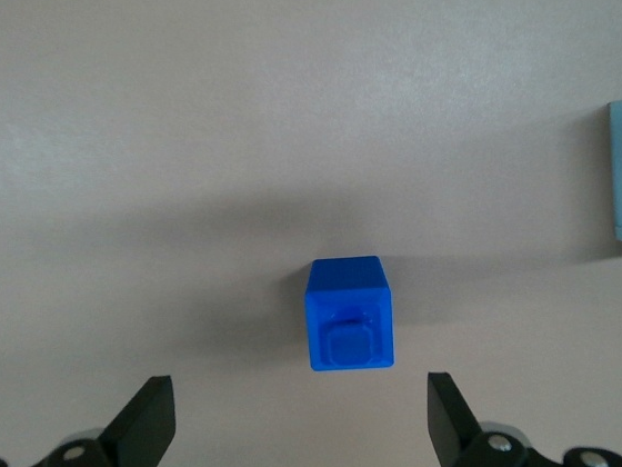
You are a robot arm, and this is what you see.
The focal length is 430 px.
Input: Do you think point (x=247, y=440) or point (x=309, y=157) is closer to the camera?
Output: Point (x=309, y=157).
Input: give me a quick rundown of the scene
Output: A hollow-looking blue block sits on a plain greyish-beige surface near the middle of the view. Black gripper fingers reach in from the bottom corners, and part of a light blue object is cut off at the right edge.
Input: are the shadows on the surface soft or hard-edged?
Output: They're mostly soft and blurry, spreading out to the sides.
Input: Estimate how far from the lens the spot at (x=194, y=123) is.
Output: 27.9 centimeters.
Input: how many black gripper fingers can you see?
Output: Two black gripper fingers are visible.
